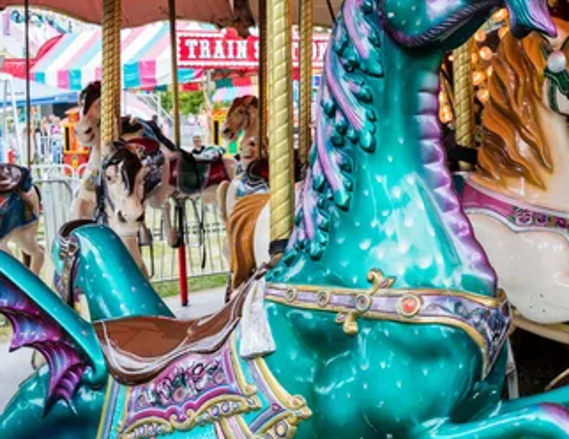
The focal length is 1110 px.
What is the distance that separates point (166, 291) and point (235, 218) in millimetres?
5369

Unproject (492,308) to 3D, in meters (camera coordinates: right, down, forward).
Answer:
(0.29, 0.12, 1.53)

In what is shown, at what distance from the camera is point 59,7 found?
7.41 meters

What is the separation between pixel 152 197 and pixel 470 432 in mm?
5117

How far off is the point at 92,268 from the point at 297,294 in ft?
1.80

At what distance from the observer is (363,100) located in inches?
62.2

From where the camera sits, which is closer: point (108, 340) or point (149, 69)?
point (108, 340)

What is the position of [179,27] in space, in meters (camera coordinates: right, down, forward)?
(-2.18, -3.97, 23.09)

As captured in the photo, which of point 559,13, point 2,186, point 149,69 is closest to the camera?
point 559,13

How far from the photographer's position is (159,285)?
983cm

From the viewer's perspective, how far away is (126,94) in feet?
71.1

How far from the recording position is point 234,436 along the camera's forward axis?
1.60m

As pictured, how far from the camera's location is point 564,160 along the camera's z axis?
321cm

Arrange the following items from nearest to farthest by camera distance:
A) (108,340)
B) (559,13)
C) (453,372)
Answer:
(453,372) < (108,340) < (559,13)

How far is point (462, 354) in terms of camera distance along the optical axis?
1.50 metres

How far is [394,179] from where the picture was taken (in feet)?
5.16

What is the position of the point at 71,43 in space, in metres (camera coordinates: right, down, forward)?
(-3.95, -3.26, 20.67)

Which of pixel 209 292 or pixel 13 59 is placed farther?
pixel 13 59

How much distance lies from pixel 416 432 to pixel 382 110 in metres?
0.45

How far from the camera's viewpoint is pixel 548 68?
311cm

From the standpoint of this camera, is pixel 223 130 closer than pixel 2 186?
No

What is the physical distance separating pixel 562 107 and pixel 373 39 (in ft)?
5.70

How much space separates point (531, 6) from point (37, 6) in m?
6.27
